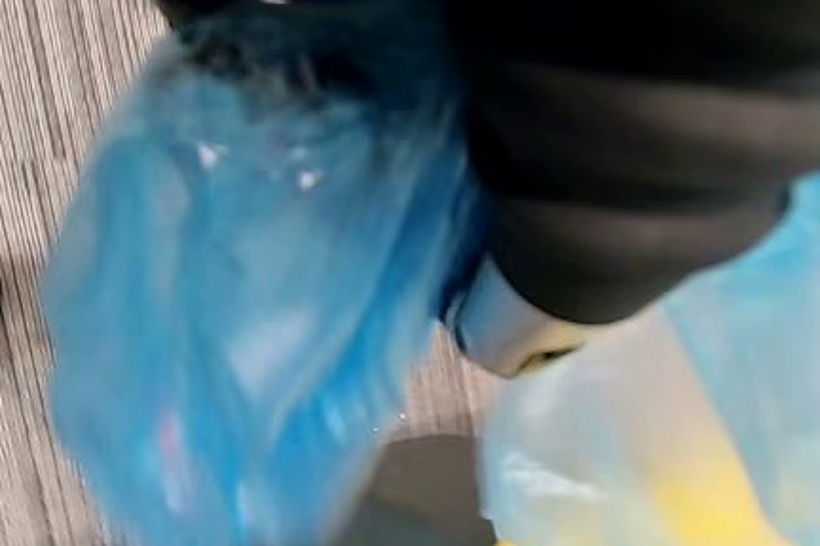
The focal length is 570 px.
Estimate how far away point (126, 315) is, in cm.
9.0
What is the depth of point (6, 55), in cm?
53.1
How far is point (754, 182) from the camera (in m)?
0.06
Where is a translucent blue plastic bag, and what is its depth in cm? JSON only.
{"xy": [240, 205], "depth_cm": 8.3}
